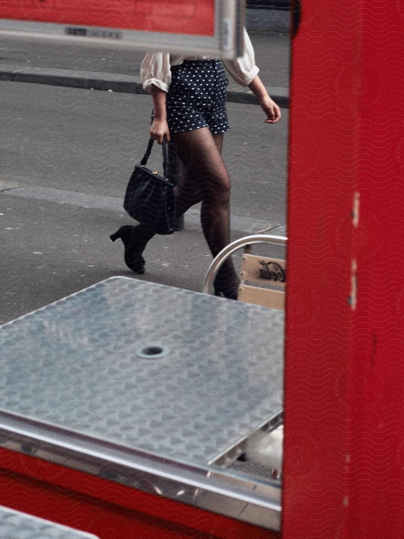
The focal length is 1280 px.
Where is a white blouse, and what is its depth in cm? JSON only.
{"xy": [165, 61], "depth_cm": 497.8}
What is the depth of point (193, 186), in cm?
538.5
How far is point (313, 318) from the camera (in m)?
2.948
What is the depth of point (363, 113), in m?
2.848
